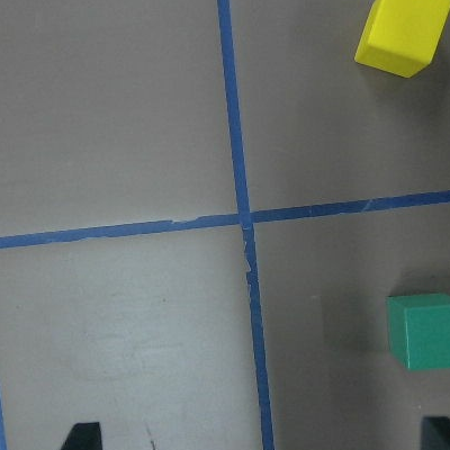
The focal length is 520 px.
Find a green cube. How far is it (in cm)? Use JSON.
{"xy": [430, 336], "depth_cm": 40.2}
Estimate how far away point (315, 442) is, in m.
0.47
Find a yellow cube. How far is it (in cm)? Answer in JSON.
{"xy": [407, 16], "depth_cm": 38.3}
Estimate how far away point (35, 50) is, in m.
0.45
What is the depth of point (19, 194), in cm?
45.7
